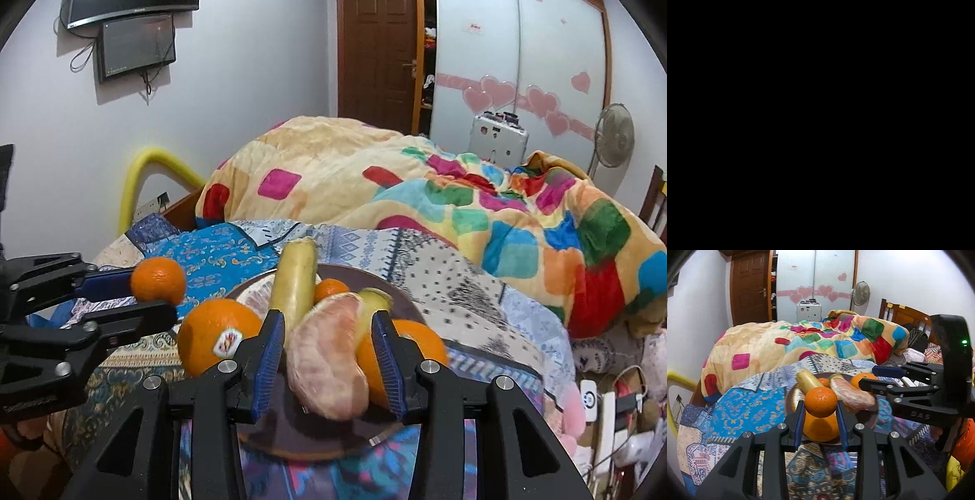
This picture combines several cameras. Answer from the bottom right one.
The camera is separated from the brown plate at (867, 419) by 204 mm.
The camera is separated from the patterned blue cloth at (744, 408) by 222 mm.
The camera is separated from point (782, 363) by 436 mm.
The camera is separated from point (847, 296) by 1834 mm.
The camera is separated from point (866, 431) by 70 mm.
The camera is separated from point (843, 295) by 1816 mm.
